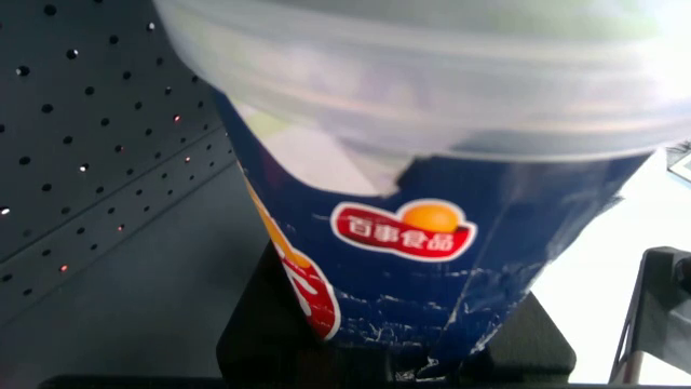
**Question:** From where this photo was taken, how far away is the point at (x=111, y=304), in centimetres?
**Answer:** 27.0 centimetres

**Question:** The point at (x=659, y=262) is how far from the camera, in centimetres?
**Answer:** 48.8 centimetres

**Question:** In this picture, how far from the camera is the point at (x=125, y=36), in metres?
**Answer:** 0.213 metres

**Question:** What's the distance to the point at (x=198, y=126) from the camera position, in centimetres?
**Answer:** 30.9 centimetres

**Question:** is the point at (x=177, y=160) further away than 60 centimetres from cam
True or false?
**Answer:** False

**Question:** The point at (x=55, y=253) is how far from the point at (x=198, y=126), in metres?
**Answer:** 0.140 metres

